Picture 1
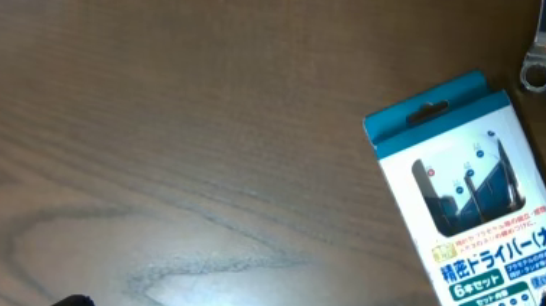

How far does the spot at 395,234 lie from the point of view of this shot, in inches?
Approx. 10.6 inches.
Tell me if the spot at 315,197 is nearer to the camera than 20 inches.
Yep.
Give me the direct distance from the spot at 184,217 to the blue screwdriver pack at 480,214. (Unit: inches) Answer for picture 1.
Approx. 6.8 inches.
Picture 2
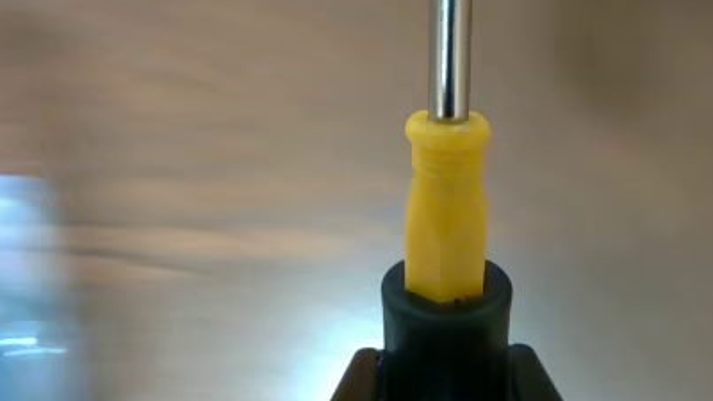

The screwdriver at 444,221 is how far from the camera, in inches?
Approx. 2.9 inches.
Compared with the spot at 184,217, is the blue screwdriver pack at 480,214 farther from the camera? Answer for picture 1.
Nope.
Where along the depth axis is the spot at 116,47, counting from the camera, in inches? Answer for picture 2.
Approx. 11.8 inches.
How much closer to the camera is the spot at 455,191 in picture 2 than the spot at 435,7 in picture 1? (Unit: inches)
7.8 inches.
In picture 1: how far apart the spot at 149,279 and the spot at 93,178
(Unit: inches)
Approx. 2.9 inches.
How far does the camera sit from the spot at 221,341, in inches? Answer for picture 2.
Approx. 11.8 inches.
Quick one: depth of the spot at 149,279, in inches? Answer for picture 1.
Approx. 11.7 inches.
